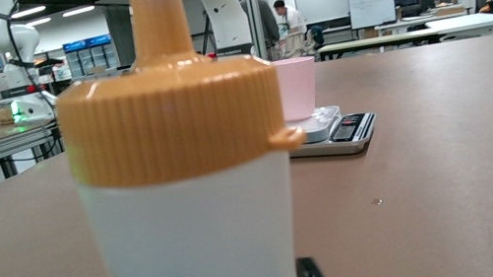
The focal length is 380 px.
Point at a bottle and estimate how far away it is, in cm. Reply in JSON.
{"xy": [179, 143], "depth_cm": 8.0}
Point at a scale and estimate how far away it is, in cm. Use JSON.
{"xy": [335, 135], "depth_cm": 50.6}
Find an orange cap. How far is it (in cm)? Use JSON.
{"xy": [190, 115], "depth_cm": 8.0}
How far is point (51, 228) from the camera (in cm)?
42.9
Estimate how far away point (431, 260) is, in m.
0.255
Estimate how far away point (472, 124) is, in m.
0.509
